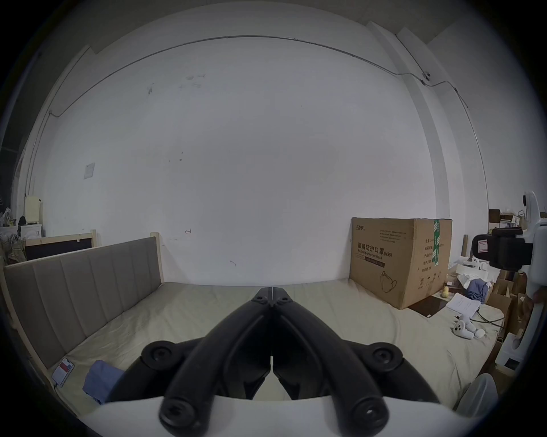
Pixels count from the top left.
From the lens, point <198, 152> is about 107.4 cm away.
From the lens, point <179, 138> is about 105.1 cm away.
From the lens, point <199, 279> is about 108.1 cm away.
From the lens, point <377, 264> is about 87.7 cm away.
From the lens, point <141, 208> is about 101.9 cm away.
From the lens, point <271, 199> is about 113.9 cm away.
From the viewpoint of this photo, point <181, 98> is 103.7 cm away.
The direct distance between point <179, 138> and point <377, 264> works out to 171.1 cm.
